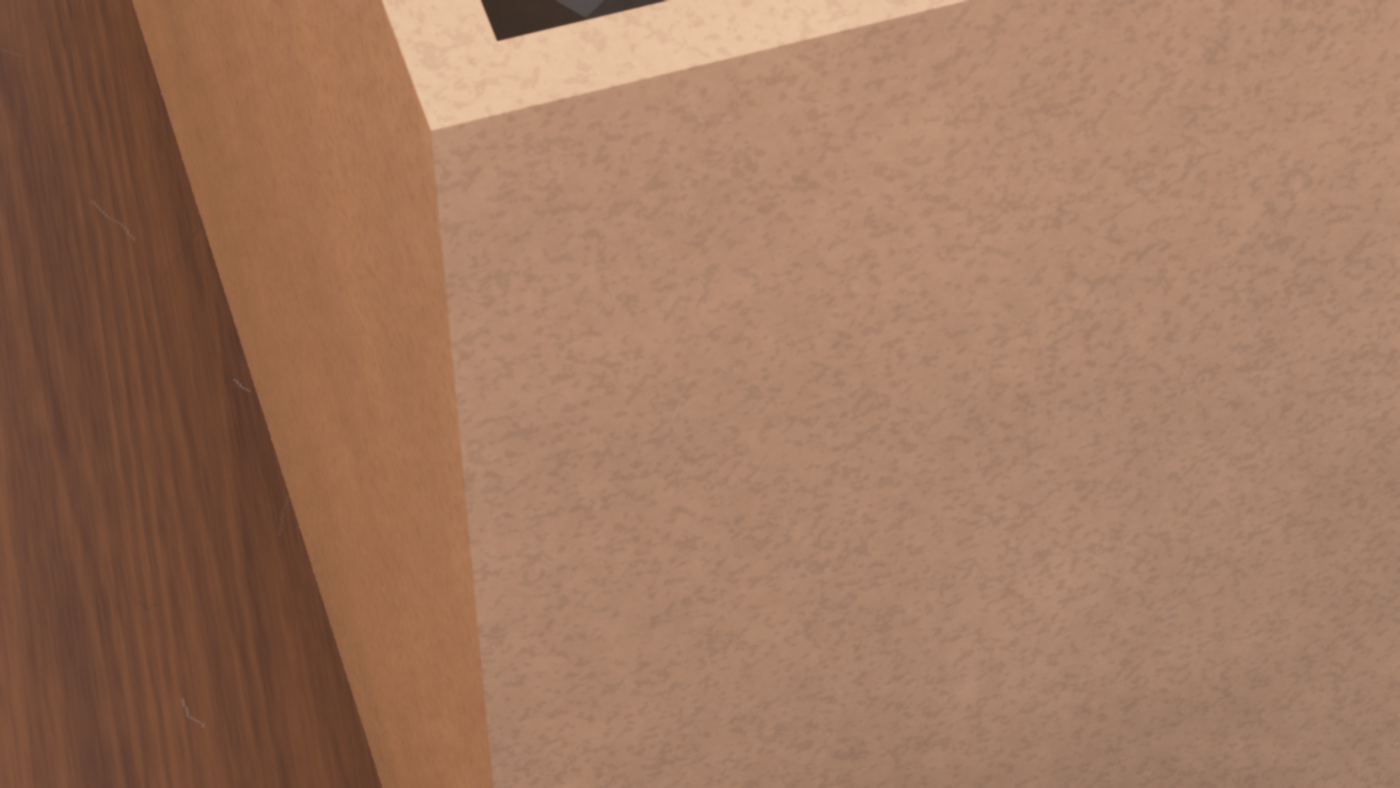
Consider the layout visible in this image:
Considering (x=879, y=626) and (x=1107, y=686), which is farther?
(x=1107, y=686)

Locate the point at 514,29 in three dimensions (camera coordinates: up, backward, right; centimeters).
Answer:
(5.5, -54.5, -2.8)

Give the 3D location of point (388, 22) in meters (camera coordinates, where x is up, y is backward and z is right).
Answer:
(0.031, -0.299, -0.026)

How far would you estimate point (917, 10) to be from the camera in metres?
0.30

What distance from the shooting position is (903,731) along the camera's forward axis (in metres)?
0.39

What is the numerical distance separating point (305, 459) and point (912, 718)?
0.448 ft

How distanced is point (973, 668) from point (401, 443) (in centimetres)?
6.5

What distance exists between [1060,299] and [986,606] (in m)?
0.05

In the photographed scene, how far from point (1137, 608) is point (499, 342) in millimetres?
97

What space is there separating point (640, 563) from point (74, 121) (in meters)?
0.27

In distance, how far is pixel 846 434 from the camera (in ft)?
1.12

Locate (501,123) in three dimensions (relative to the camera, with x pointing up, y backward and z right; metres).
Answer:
(0.022, -0.292, -0.016)

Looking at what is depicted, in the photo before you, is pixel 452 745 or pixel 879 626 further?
pixel 452 745

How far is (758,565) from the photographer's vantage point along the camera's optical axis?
0.35 m

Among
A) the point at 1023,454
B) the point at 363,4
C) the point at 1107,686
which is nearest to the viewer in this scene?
the point at 363,4

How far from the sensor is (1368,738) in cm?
42.2

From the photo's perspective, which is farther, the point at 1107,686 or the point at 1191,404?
the point at 1107,686

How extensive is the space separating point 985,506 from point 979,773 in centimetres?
5.1

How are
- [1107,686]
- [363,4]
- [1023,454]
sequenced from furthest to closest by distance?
[1107,686]
[1023,454]
[363,4]

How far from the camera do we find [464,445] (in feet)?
1.06

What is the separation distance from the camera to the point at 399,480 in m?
0.38

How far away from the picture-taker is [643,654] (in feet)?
1.18

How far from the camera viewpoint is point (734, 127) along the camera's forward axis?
30.2 cm
